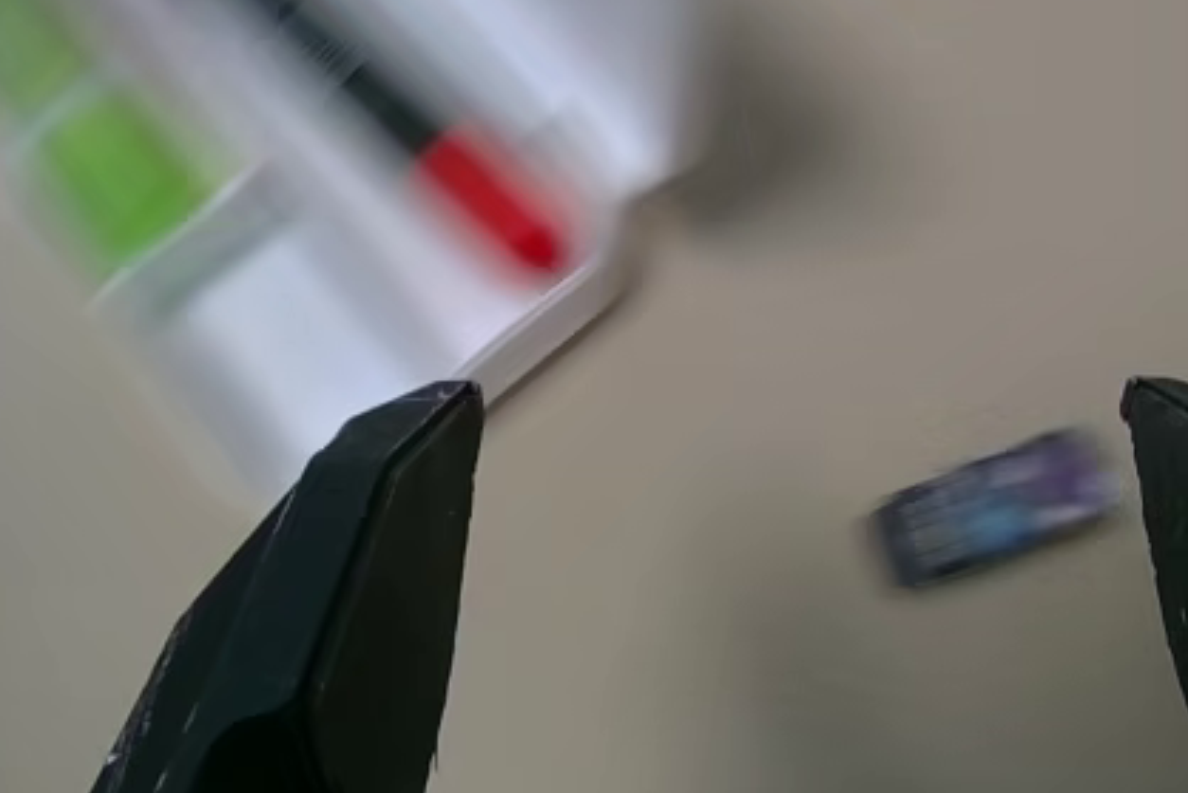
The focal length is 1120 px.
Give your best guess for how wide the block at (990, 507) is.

Maybe 1.8 centimetres.

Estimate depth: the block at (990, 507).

18.8 centimetres from the camera.

